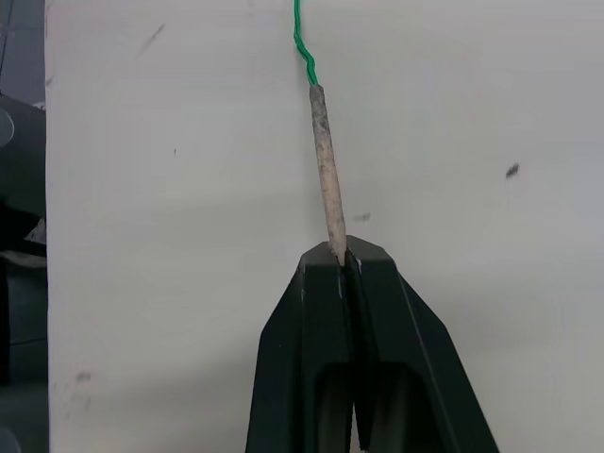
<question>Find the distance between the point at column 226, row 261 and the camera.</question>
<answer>117 mm or so.</answer>
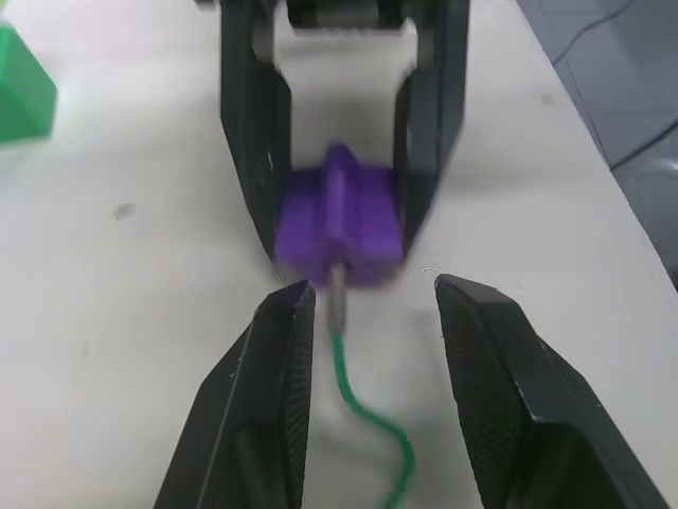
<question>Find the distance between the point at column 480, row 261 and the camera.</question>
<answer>123 mm or so.</answer>
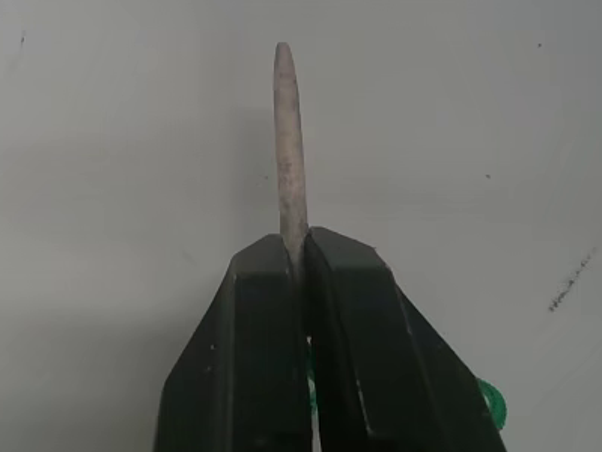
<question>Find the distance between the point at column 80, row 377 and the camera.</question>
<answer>110 mm or so.</answer>
